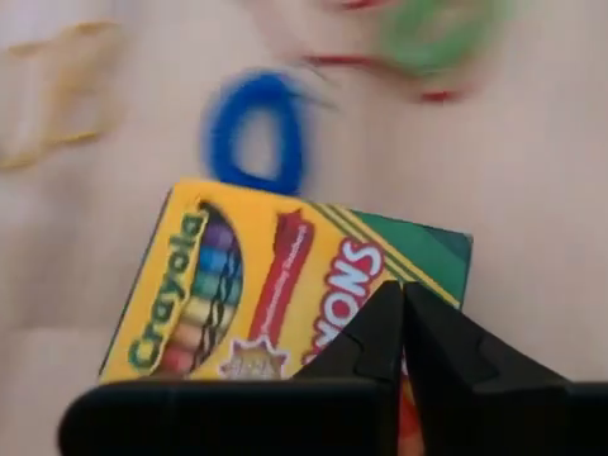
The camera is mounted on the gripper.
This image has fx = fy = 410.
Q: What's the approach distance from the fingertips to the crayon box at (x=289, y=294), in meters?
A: 0.006 m
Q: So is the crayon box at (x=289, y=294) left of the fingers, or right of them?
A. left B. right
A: A
